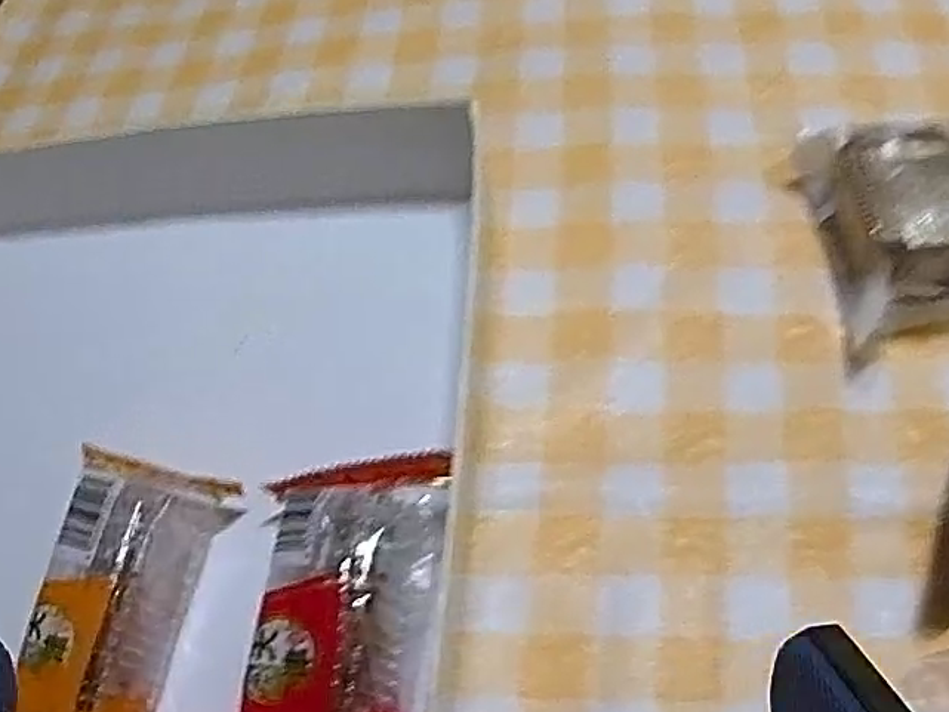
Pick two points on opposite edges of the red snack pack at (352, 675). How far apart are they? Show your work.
True size ~ 5.0 cm
Edges: (250, 655), (424, 690)
Apparent size = sqrt((424 - 250)**2 + (690 - 655)**2) = 177 px
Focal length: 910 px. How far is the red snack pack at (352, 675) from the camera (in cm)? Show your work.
Depth = focal length * true size / apparent size = 910 * 5.0 / 177 = 25.7 cm
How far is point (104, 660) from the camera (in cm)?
25.7
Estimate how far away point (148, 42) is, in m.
0.466
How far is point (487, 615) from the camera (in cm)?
27.0
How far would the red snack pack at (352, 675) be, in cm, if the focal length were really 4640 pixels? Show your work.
Depth = focal length * true size / apparent size = 4640 * 5.0 / 177 = 131.1 cm
